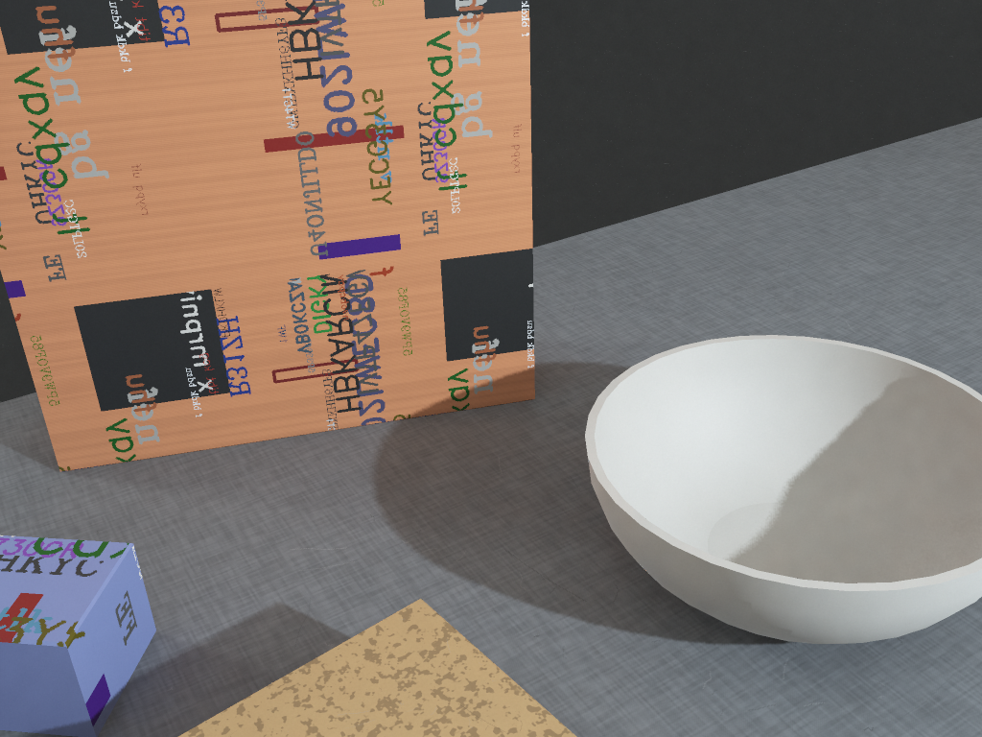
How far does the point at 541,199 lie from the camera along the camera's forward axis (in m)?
2.442

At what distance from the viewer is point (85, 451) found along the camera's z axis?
0.413m

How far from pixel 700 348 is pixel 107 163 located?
0.219 metres

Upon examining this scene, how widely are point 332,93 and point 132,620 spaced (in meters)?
0.186

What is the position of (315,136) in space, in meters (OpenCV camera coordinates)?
(-0.062, -0.082, 0.373)

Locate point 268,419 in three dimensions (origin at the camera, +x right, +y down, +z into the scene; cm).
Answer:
(-8.9, 2.1, 42.5)

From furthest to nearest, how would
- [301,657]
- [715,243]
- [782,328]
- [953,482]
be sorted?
[715,243] → [782,328] → [953,482] → [301,657]

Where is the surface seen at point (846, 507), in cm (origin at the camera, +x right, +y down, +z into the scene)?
(12.6, 4.9, 37.3)

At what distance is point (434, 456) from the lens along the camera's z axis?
41.7cm

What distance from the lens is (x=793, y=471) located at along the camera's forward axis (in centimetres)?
38.7

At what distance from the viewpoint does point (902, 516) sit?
361 mm

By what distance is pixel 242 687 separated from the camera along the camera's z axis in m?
0.317

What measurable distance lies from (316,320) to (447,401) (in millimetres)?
67

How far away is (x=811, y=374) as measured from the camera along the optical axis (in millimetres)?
390

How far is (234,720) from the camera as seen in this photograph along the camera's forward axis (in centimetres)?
26.5

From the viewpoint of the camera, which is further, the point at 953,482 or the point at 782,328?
the point at 782,328

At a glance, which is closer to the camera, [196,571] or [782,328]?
[196,571]

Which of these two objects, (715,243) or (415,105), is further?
(715,243)

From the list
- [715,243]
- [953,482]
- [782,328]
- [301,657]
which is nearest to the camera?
[301,657]

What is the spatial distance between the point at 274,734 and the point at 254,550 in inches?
4.61

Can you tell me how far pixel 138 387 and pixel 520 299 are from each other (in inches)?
6.00

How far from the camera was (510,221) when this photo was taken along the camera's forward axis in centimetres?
40.6

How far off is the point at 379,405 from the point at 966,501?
22.2 centimetres
